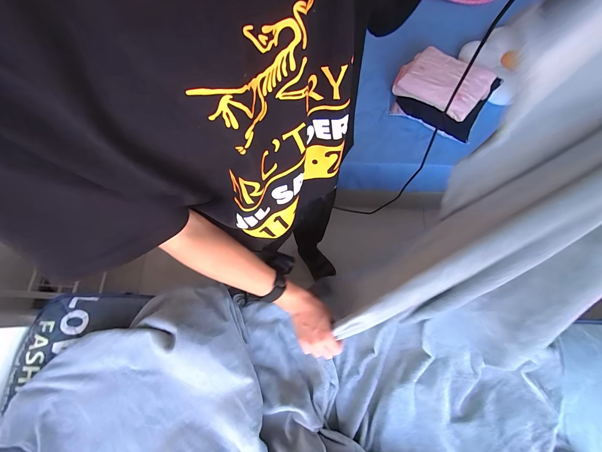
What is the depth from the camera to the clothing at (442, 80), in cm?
112.1
